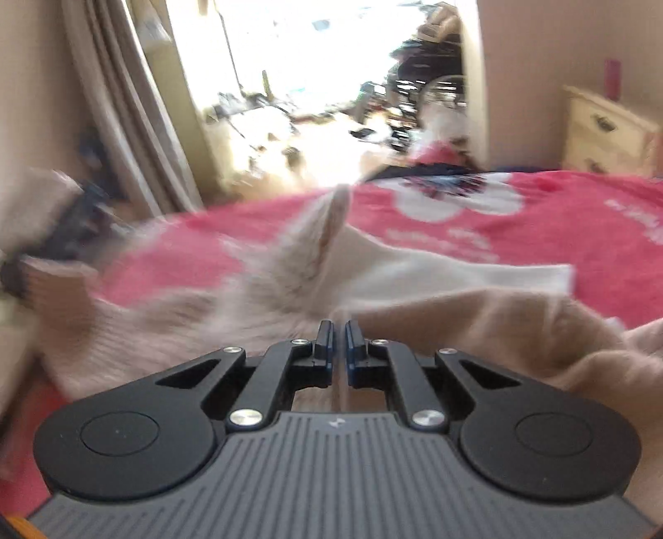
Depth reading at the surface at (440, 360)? 8.6 centimetres
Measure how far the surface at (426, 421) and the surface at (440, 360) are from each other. 3.2 centimetres
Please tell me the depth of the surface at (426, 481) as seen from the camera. 4.0 centimetres
